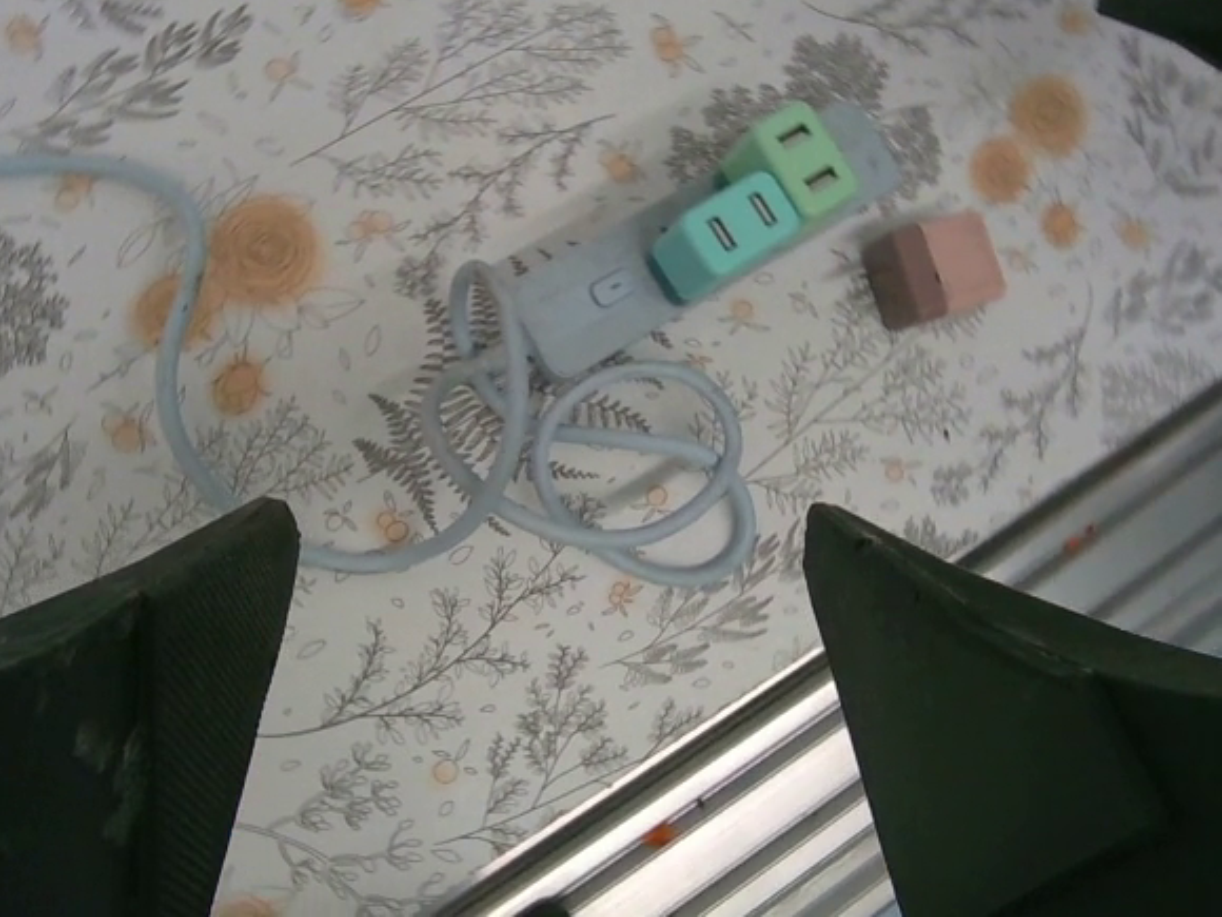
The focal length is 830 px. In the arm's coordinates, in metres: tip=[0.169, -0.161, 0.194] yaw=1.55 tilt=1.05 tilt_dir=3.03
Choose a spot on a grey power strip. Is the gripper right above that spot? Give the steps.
Grey power strip: pixel (593, 300)
Where the gripper would land: (482, 539)
Gap right in the picture ≈ 0.039 m
Gap up in the picture ≈ 0.091 m
Picture right, in the arm's axes = (cos(yaw), sin(yaw)) = (cos(1.55), sin(1.55)) = (0.021, 1.000)
Picture up, in the arm's axes = (-sin(yaw), cos(yaw)) = (-1.000, 0.021)
Move = gap right × picture right + gap up × picture up = 0.039 × (0.021, 1.000) + 0.091 × (-1.000, 0.021) = (-0.090, 0.041) m
Target = tip + move = (0.169, -0.161) + (-0.090, 0.041) = (0.079, -0.120) m
Length of the move = √((-0.090)² + 0.041²) = 0.099 m
Lined up (within 0.02 m)? 0.099 ≥ 0.02, so no
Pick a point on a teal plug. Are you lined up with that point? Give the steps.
Teal plug: pixel (723, 237)
Where the gripper would land: (482, 539)
Gap right in the picture ≈ 0.076 m
Gap up in the picture ≈ 0.102 m
Picture right, in the arm's axes = (cos(yaw), sin(yaw)) = (cos(1.55), sin(1.55)) = (0.021, 1.000)
Picture up, in the arm's axes = (-sin(yaw), cos(yaw)) = (-1.000, 0.021)
Move = gap right × picture right + gap up × picture up = 0.076 × (0.021, 1.000) + 0.102 × (-1.000, 0.021) = (-0.100, 0.078) m
Target = tip + move = (0.169, -0.161) + (-0.100, 0.078) = (0.069, -0.083) m
Length of the move = √((-0.100)² + 0.078²) = 0.127 m
Lined up (within 0.02 m)? 0.127 ≥ 0.02, so no
